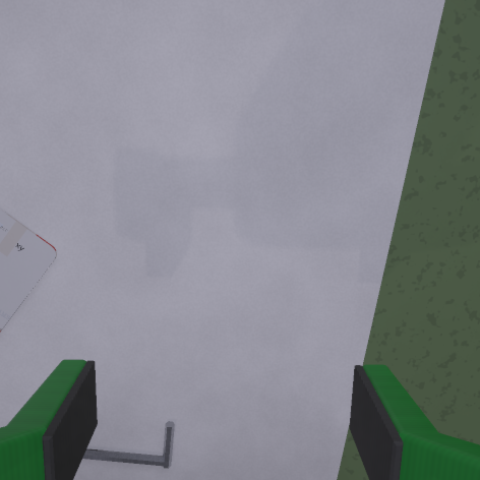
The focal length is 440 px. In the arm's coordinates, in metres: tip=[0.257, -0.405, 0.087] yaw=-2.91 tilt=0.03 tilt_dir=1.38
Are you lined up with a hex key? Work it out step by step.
Hex key: at (138, 457)
Going straight down, the gripper lands at: (228, 308)
Error right in the image: about -0.031 m
Error up in the image: about -0.059 m
Image right, in the arm's axes = (cos(yaw), sin(yaw)) = (cos(-2.91), sin(-2.91)) = (-0.973, -0.230)
Image up, in the arm's axes = (-sin(yaw), cos(yaw)) = (0.230, -0.973)
Move = error right * image right + error up * image up = -0.031 * (-0.973, -0.230) + (-0.059) * (0.230, -0.973) = (0.017, 0.065) m
Goal = tip + move = (0.257, -0.405) + (0.017, 0.065) = (0.274, -0.340) m
Length of the move = sqrt(0.017^2 + 0.065^2) = 0.067 m
Lined up (within 0.02 m)? 0.067 >= 0.02, so no
